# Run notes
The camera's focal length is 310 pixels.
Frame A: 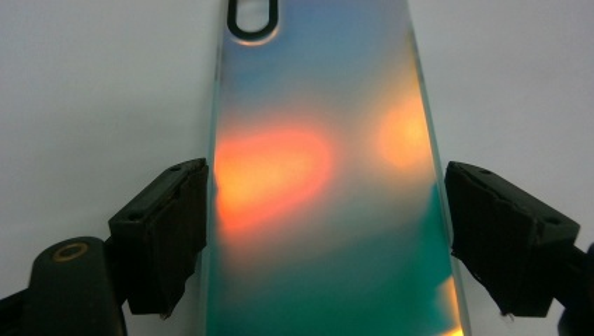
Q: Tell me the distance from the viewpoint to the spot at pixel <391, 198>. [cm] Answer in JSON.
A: {"value_cm": 9.2}
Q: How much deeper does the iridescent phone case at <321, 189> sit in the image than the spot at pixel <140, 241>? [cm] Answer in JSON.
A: {"value_cm": 3.3}
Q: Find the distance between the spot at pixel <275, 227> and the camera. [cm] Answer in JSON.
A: {"value_cm": 9.1}
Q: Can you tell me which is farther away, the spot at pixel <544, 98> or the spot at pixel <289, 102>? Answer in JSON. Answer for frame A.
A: {"value": "spot at pixel <544, 98>"}
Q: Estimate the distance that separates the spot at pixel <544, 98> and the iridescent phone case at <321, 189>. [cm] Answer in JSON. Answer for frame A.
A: {"value_cm": 10.3}
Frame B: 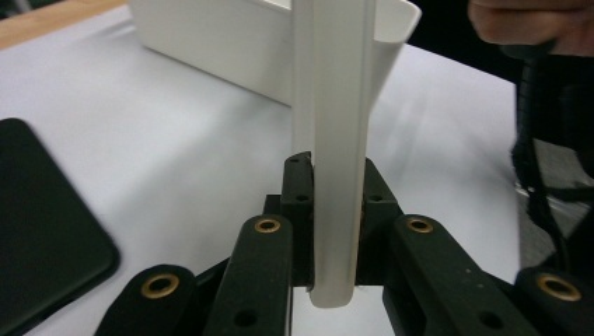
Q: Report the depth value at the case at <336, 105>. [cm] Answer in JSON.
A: {"value_cm": 6.3}
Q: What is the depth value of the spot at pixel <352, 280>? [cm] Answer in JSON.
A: {"value_cm": 8.0}
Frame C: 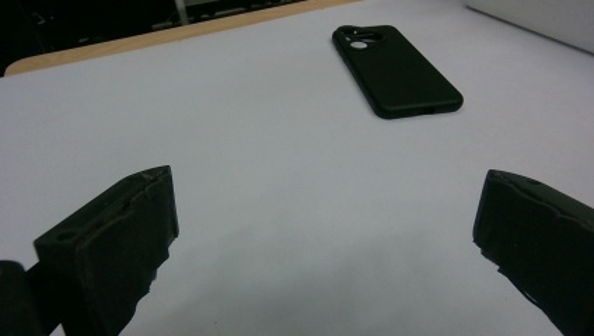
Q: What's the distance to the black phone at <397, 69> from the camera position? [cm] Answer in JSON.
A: {"value_cm": 28.8}
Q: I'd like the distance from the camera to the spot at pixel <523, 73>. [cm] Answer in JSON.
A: {"value_cm": 29.7}
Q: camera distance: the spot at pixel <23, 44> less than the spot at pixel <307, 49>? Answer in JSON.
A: {"value": false}
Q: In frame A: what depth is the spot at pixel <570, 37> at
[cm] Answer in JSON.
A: {"value_cm": 13.1}
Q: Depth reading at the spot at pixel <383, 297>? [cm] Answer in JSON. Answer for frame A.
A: {"value_cm": 8.4}
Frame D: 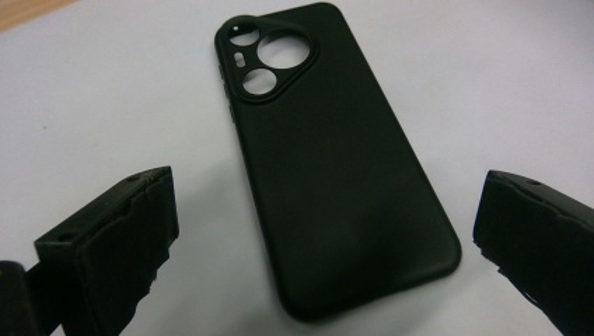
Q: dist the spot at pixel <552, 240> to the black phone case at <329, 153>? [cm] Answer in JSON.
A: {"value_cm": 8.7}
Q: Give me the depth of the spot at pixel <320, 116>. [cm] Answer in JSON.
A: {"value_cm": 14.8}
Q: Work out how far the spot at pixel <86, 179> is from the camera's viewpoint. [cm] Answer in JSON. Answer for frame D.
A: {"value_cm": 14.9}
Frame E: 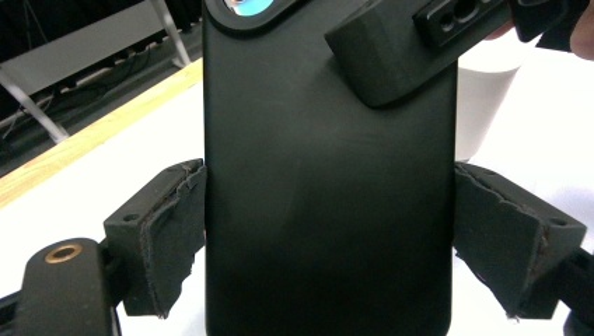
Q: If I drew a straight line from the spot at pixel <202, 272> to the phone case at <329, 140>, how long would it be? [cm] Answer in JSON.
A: {"value_cm": 19.2}
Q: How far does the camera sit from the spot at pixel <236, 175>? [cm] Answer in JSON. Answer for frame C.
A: {"value_cm": 21.1}
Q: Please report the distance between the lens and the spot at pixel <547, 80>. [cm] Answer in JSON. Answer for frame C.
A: {"value_cm": 28.8}
